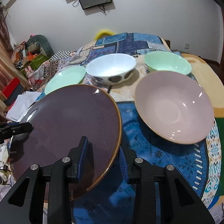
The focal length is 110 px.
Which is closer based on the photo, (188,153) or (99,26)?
(188,153)

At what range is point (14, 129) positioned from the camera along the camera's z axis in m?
0.121

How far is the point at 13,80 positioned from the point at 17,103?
378mm

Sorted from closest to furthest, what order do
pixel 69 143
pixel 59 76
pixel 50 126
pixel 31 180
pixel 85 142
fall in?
pixel 31 180, pixel 85 142, pixel 69 143, pixel 50 126, pixel 59 76

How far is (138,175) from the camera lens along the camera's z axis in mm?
65

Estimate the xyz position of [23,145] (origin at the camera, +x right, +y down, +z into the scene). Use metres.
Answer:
(-0.155, 0.059, 0.132)

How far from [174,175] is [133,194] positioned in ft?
0.313

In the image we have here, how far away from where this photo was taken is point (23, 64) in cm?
107.4

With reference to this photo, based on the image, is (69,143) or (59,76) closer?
(69,143)

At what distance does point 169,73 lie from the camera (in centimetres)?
19.4

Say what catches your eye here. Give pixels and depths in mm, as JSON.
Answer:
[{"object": "patchwork tablecloth", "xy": [140, 41], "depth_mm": 533}, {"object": "red box", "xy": [11, 87], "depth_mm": 703}]

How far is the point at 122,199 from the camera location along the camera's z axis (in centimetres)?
11.4

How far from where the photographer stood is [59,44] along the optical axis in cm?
132.3

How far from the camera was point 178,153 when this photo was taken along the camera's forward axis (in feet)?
0.451

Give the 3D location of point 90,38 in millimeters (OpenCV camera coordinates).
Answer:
(-289, -1088, 1284)

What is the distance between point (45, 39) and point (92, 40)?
30.50 inches

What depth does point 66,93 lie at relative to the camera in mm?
176

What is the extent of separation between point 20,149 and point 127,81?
0.951 feet
